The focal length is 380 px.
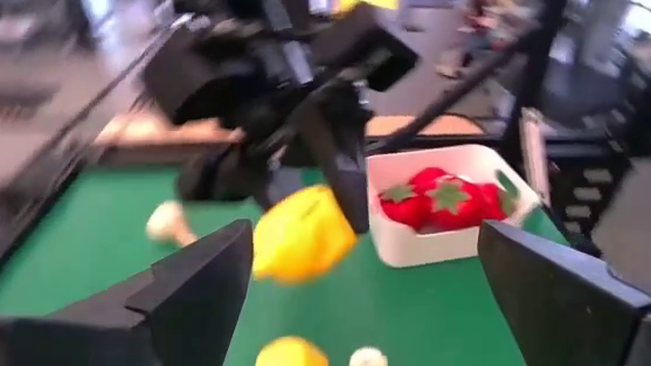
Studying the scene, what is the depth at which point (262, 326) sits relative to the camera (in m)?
0.410

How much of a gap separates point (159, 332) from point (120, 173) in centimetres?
66.4

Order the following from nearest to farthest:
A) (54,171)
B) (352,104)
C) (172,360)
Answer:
(172,360) → (352,104) → (54,171)

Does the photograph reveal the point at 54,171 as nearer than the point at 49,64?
Yes

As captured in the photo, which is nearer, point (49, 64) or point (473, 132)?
point (473, 132)

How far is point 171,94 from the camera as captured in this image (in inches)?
7.65

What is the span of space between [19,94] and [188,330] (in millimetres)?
3760

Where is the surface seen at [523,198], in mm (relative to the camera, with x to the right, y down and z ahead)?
(246, 19, 464)

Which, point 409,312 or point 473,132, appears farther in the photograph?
point 473,132

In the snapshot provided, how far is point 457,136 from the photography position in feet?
2.267

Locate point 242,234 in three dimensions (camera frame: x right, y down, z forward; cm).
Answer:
(-2.1, 1.3, 9.8)

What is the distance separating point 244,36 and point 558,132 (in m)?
0.684

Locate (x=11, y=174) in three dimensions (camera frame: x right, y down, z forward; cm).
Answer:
(-49.8, -1.3, 60.7)

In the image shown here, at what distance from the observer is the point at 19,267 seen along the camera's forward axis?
483mm

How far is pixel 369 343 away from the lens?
0.392 meters

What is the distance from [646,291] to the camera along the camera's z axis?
62 millimetres

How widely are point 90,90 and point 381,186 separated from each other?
123.95 inches

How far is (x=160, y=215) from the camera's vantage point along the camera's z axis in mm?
500

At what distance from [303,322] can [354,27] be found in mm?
321

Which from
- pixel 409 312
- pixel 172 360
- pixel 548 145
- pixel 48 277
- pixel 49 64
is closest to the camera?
pixel 172 360

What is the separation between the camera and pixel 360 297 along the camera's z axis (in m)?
0.438

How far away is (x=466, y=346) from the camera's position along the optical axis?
0.386 meters

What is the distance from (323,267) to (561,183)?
0.646 metres
